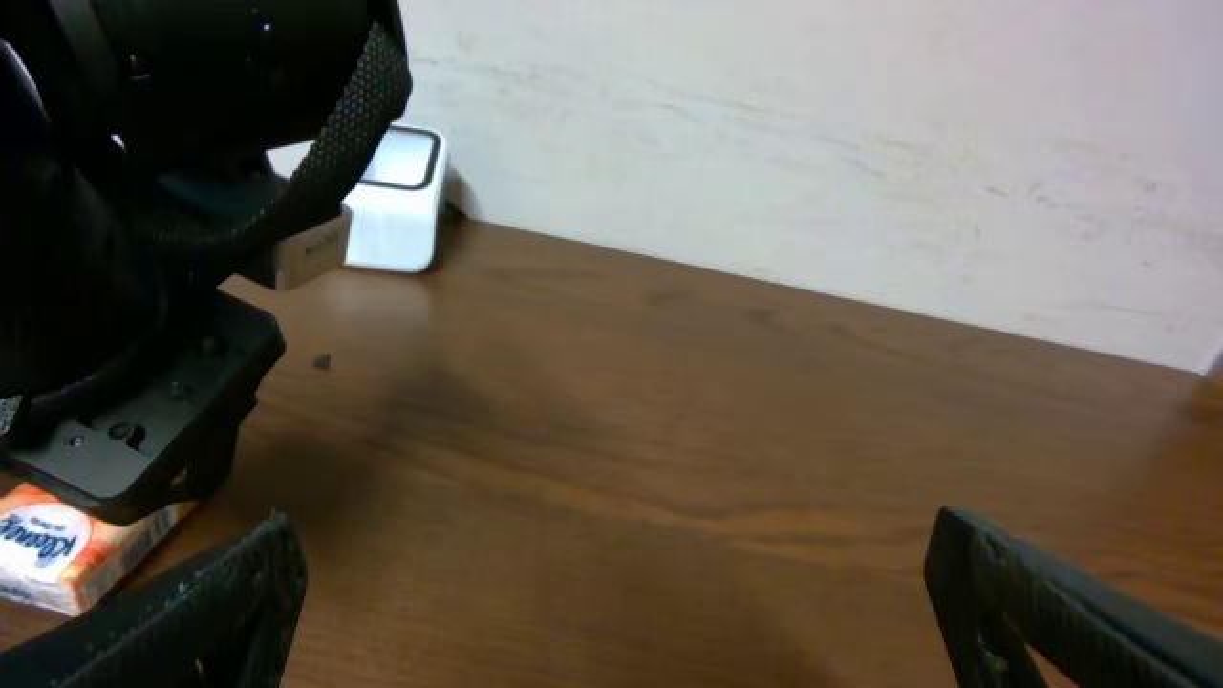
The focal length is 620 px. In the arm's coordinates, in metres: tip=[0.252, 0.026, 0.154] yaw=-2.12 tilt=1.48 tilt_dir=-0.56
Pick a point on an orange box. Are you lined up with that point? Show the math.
Orange box: pixel (69, 553)
Going straight down, the gripper lands: below the picture
Gap right in the picture ≈ -0.175 m
Gap up in the picture ≈ 0.087 m
Picture right, in the arm's axes = (cos(yaw), sin(yaw)) = (cos(-2.12), sin(-2.12)) = (-0.522, -0.853)
Picture up, in the arm's axes = (-sin(yaw), cos(yaw)) = (0.853, -0.522)
Move = gap right · picture right + gap up · picture up = -0.175 · (-0.522, -0.853) + 0.087 · (0.853, -0.522) = (0.166, 0.104) m
Goal = tip + move = (0.252, 0.026) + (0.166, 0.104) = (0.418, 0.130) m
Length of the move = √(0.166² + 0.104²) = 0.196 m
Lined up (within 0.02 m)? 0.196 ≥ 0.02, so no
